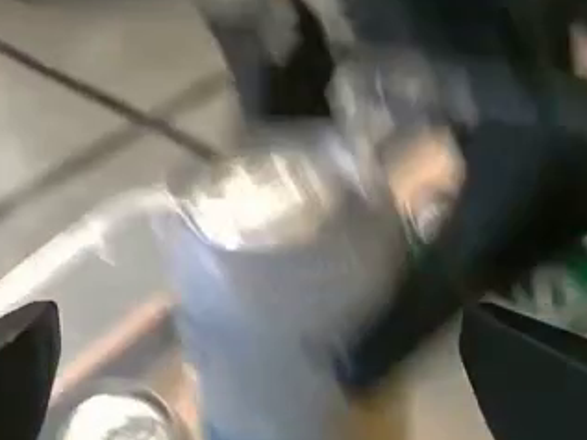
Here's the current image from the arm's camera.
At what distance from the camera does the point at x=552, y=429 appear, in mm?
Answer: approx. 88 mm
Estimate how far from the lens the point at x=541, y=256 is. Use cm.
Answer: approx. 16.5 cm
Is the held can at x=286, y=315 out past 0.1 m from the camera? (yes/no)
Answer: yes
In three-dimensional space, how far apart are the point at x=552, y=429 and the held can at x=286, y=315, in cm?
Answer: approx. 7.1 cm
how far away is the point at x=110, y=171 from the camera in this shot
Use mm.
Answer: approx. 1986 mm
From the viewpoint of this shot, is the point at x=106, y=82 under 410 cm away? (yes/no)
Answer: yes
